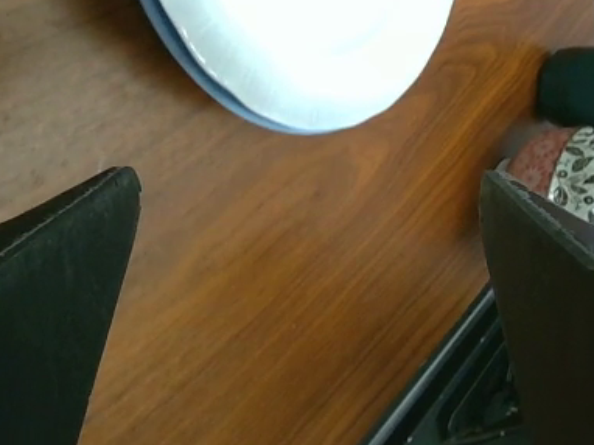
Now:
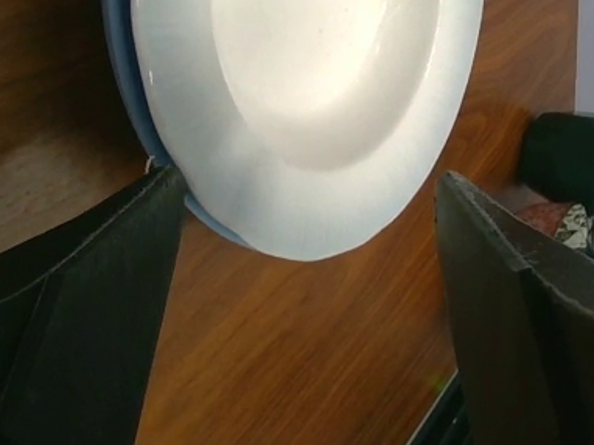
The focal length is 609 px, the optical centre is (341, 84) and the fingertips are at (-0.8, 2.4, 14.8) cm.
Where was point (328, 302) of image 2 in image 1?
[341, 201]
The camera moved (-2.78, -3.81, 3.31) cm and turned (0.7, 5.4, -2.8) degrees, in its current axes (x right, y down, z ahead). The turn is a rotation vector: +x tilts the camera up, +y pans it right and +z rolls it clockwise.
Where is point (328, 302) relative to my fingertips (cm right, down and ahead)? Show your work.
Same point in image 1: (341, 201)
Lens distortion: small
With the camera's turn undone = (341, 201) rotated by (-0.7, -5.4, 2.8) degrees = (277, 208)
Parallax in y = 208 - 302 = -94 px
Pixels from centre = 208 - 84 = 124 px
Depth = (focal length × move down - pixels from centre × move ahead) / parallax = (609 × (-3.81) - 124 × 3.31) / (-94) = (-2320.29 - 410.44) / (-94) = -2730.73 / (-94) = 29.1 cm
Right of the camera = (x - centre x) × depth / focal length = (328 - 341) × 29.1 / 609 = -0.6 cm
Down from the camera = (y - centre y) × depth / focal length = (302 - 84) × 29.1 / 609 = 10.4 cm
From the fingertips = (right, down, depth) - fingertips = (-0.6, 10.4, 29.1) - (-0.8, 2.4, 14.8) = (0.2, 8.0, 14.3) cm
Between the fingers? no
